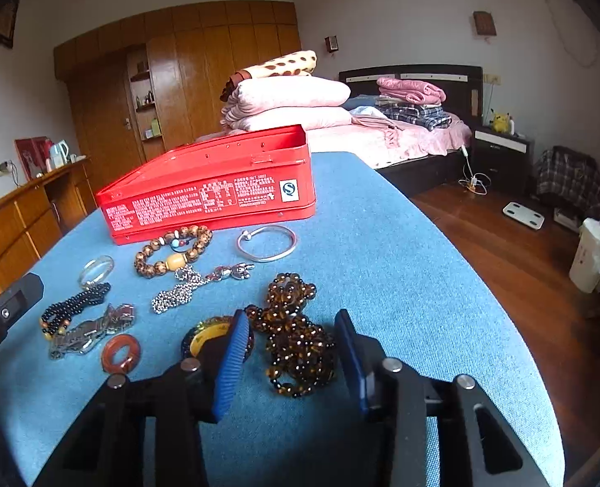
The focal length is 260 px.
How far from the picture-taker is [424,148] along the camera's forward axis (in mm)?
1412

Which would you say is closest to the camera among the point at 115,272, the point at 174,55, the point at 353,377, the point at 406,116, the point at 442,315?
the point at 353,377

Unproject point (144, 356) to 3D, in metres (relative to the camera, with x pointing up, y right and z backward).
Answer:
(-0.065, -0.090, -0.117)

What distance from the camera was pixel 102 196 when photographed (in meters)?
0.217

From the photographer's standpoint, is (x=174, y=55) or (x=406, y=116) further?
(x=174, y=55)

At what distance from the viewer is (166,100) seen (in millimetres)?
2613

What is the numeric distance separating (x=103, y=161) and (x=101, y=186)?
39.0cm

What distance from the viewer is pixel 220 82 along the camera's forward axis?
112.86 inches

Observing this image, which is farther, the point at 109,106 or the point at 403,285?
the point at 109,106

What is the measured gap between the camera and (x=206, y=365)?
74 mm

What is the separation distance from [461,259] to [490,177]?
202.1 centimetres

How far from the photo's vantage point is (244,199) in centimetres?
22.9

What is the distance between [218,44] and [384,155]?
306.1cm

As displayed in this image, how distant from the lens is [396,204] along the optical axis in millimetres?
249

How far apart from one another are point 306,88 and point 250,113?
0.322 meters

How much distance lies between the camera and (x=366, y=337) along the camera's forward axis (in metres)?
0.089

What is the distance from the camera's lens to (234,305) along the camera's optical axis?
0.149 m

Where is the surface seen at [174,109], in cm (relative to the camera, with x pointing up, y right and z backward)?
(177.9, -161.7, -272.5)

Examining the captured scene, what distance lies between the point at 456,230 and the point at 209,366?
136.8 cm

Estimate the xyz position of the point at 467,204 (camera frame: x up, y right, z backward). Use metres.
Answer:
(0.270, 1.098, -1.400)

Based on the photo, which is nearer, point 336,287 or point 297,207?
point 336,287

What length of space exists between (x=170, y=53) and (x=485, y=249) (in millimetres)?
3832

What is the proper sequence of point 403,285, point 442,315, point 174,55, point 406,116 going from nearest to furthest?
point 442,315 < point 403,285 < point 406,116 < point 174,55
